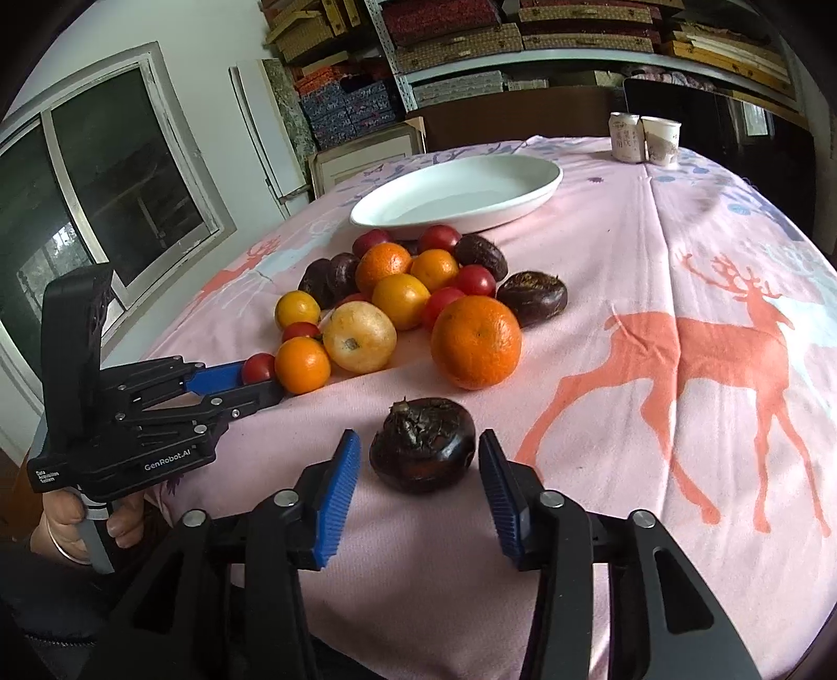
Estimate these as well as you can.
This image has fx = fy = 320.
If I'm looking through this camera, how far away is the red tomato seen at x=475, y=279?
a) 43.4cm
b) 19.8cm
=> b
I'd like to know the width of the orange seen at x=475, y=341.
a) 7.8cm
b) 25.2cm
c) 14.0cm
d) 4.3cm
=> d
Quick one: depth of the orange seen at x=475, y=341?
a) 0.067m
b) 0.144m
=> b
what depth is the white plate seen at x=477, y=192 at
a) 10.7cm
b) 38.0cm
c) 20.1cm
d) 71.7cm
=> b
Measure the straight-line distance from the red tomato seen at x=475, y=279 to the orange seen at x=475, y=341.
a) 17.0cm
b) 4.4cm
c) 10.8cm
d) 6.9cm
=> d
